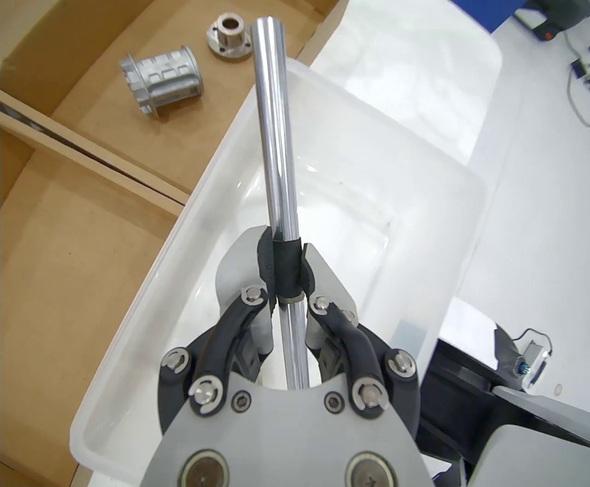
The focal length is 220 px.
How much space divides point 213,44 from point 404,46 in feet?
0.83

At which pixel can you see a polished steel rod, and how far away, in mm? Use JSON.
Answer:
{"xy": [272, 139], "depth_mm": 110}

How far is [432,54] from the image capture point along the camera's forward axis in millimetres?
290

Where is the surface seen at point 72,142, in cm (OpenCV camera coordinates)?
(-15.9, -7.9, 15.2)

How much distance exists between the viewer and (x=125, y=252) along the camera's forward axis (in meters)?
0.21

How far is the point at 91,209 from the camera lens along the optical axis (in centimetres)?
20.9

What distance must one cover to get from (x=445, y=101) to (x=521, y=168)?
145.7 cm

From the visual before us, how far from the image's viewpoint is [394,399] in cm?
6.1

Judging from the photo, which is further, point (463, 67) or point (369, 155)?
point (463, 67)

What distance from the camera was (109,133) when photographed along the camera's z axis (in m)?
0.21

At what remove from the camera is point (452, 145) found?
0.919ft

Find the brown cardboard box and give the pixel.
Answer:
(95, 136)

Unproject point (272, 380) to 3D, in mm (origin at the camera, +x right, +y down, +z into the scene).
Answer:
(-15, 133, 220)

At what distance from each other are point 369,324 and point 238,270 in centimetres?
20.3

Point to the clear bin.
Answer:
[479, 193]

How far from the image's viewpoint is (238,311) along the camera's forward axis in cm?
8.4

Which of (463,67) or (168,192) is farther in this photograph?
(463,67)

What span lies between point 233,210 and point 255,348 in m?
0.17

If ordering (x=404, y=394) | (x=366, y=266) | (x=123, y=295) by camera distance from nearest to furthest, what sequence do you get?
(x=404, y=394) → (x=123, y=295) → (x=366, y=266)

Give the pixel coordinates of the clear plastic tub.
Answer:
(396,139)

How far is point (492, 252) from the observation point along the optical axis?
1.09 meters
